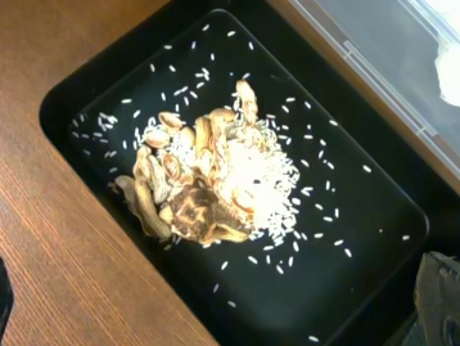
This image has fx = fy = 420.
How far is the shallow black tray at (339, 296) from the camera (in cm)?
30.3
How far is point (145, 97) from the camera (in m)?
0.334
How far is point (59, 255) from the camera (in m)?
0.300
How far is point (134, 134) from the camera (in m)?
0.325
